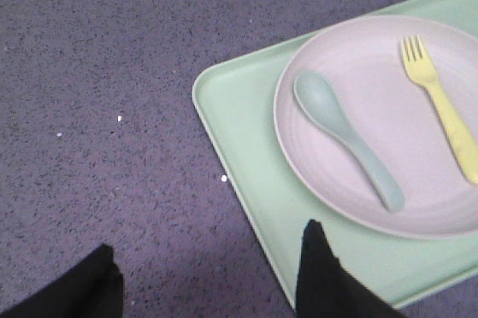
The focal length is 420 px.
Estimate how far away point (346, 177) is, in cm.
35.6
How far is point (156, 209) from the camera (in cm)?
35.6
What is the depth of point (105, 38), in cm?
43.7
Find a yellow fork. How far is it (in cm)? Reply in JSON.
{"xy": [420, 69], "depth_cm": 40.3}
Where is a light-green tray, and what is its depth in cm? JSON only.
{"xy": [403, 270], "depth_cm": 32.9}
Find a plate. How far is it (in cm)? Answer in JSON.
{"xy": [356, 53], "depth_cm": 41.5}
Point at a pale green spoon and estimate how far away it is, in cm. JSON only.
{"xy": [317, 100], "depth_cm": 37.3}
